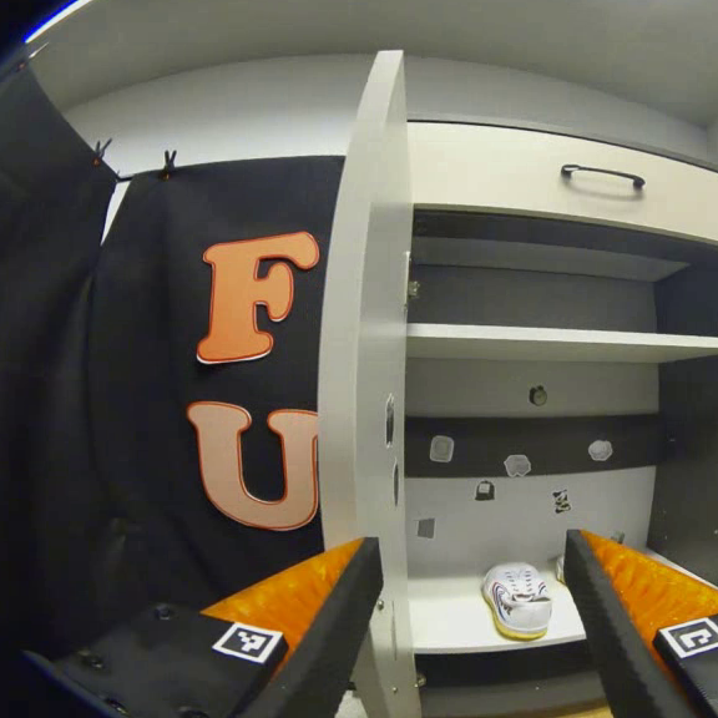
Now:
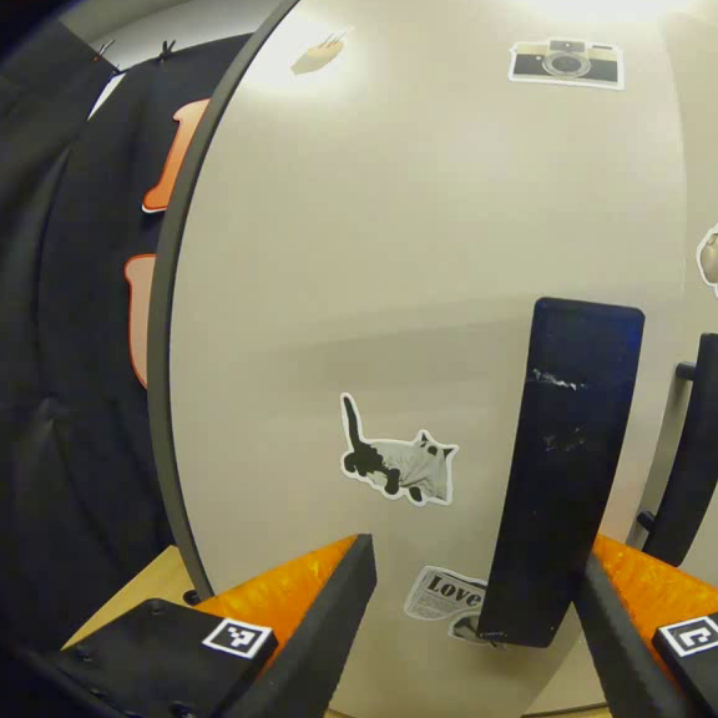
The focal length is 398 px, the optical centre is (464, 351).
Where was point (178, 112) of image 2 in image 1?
[209, 253]
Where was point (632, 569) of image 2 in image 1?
on the gripper
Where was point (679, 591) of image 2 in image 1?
on the gripper
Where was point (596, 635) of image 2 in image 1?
on the gripper
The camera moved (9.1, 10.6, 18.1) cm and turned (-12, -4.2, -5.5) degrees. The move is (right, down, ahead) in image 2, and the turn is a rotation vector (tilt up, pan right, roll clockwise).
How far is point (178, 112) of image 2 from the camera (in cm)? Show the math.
In image 1: (209, 253)
Lens distortion: too large to triangulate
Estimated depth: about 51.3 cm
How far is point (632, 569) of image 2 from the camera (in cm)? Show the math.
In image 1: it moves with the camera, so can't triangulate
Estimated depth: about 10.4 cm
